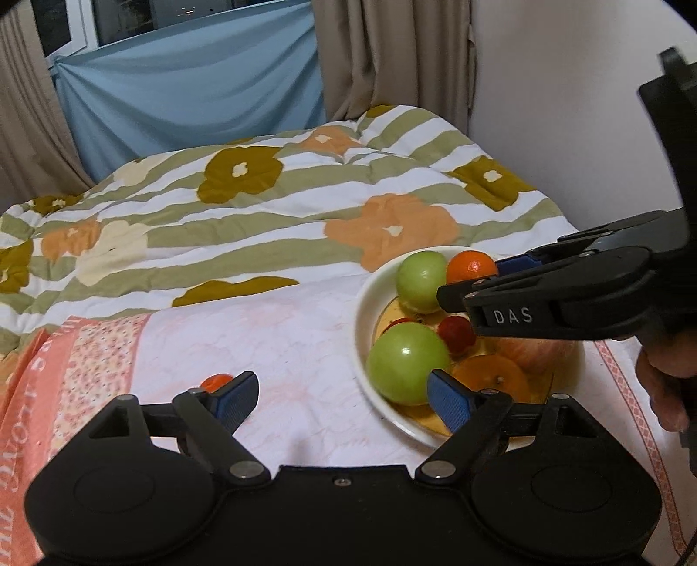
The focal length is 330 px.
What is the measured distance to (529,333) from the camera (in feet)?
0.348

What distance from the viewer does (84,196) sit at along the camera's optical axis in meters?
0.985

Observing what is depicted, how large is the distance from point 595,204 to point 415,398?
0.936 metres

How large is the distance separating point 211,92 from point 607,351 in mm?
1480

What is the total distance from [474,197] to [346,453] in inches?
27.31

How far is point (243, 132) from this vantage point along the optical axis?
1.228 metres

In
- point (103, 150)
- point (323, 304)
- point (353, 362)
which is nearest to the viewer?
point (353, 362)

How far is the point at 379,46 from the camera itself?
2.751 feet

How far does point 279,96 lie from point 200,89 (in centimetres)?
34.3

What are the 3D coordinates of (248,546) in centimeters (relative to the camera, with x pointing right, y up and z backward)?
(-1.6, -4.0, -4.1)

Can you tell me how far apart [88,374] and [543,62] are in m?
1.297

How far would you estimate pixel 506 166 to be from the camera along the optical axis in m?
1.073

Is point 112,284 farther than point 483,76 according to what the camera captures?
No

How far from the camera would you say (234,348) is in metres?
0.276

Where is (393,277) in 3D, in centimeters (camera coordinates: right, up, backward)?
(4.5, 2.4, -28.7)

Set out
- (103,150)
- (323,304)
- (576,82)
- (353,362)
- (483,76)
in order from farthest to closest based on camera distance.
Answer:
(103,150), (483,76), (576,82), (323,304), (353,362)

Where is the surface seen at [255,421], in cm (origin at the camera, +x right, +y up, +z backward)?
(-6.7, -9.0, -23.1)

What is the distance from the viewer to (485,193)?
748mm

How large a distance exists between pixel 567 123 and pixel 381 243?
29.36 inches

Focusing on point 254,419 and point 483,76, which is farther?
point 483,76

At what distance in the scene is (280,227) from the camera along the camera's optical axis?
2.235 ft

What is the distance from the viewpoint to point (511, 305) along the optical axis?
0.111 m

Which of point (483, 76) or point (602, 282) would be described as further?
point (483, 76)
